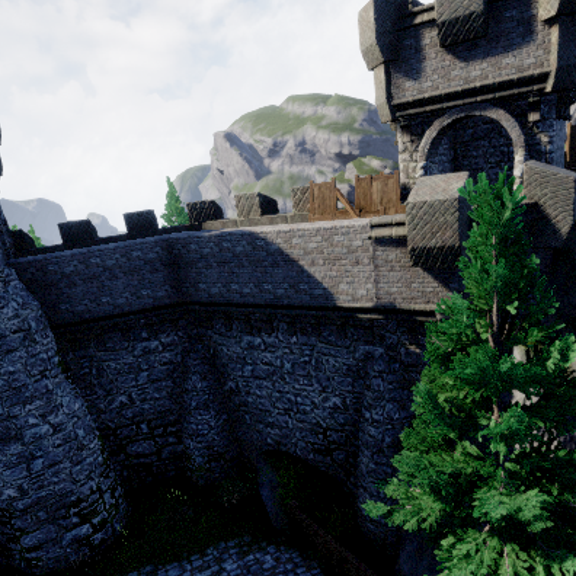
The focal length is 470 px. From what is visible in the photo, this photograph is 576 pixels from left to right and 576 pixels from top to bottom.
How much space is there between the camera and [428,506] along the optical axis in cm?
932

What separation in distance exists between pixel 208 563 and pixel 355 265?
11.2m

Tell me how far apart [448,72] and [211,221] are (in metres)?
11.5

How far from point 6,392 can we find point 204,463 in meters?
8.04

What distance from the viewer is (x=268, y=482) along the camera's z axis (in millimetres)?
17764

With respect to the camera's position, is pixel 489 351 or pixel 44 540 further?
pixel 44 540

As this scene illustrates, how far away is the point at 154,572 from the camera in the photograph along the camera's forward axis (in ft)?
49.2

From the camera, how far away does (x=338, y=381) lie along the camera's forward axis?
16.3 meters

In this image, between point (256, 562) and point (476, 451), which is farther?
point (256, 562)

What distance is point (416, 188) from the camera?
41.6ft

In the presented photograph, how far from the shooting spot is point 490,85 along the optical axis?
14.9m

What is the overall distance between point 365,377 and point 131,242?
33.0ft

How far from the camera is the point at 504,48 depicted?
14.5 m

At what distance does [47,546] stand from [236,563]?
6925mm

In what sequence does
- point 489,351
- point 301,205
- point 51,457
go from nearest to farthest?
point 489,351 < point 51,457 < point 301,205

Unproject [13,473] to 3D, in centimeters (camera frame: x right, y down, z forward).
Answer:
(-922, 628, 1519)

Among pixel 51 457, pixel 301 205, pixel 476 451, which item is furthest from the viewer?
pixel 301 205

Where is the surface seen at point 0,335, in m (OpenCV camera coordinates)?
(-9.33, 1.61, 15.17)

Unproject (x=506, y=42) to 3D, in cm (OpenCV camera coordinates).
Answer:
(643, -708, 1443)

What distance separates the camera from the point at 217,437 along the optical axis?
19.2 m

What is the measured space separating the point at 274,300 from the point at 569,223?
9.04m

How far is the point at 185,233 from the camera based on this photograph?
18.2 m

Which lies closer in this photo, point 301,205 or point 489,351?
point 489,351
